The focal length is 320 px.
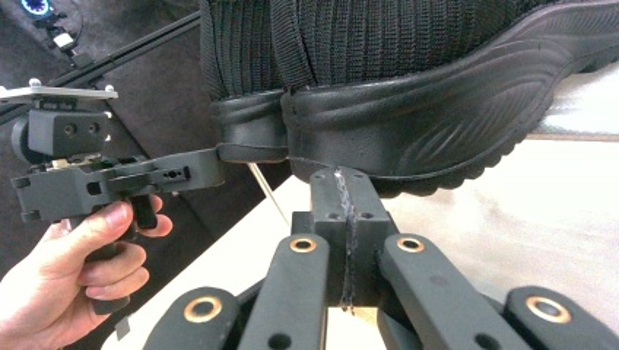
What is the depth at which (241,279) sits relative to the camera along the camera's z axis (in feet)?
1.512

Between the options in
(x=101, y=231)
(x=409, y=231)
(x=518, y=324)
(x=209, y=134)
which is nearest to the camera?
(x=518, y=324)

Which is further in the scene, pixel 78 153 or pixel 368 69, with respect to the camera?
pixel 78 153

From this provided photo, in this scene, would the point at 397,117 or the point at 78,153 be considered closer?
the point at 397,117

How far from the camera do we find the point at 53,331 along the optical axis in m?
0.219

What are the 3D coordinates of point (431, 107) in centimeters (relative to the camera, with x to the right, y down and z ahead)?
(4.7, -2.6, 12.1)

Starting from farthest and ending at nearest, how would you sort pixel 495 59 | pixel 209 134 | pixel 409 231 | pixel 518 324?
1. pixel 209 134
2. pixel 409 231
3. pixel 495 59
4. pixel 518 324

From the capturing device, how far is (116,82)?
42.01 inches

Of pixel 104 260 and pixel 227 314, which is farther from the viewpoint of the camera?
pixel 104 260

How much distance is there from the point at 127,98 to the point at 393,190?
3.921ft

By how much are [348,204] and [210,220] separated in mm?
1345

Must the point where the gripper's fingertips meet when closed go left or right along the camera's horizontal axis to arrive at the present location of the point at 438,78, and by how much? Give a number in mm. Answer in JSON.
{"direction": "right", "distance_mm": 38}

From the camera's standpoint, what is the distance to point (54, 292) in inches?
8.14

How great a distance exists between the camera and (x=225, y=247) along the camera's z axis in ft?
1.814

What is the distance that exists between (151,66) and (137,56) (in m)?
0.057

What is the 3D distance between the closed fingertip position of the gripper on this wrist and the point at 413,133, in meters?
0.042

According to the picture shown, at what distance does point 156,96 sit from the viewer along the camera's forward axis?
114.0 cm

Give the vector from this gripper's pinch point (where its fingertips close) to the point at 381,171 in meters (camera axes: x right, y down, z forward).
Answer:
(0.022, -0.008, 0.021)

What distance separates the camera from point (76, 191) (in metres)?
0.197

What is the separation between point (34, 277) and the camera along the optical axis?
0.202 metres

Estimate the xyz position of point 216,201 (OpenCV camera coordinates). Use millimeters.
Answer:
(-393, 117, 1353)

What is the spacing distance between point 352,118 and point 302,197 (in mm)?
446

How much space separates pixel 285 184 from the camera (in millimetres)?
641

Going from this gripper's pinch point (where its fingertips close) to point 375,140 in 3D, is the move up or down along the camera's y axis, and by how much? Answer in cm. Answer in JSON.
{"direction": "up", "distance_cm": 2.0}

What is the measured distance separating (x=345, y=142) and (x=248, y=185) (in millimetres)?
1323

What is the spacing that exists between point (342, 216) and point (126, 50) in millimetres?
1199

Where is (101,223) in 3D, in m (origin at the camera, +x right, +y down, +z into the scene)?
(-0.131, 0.031, 0.200)
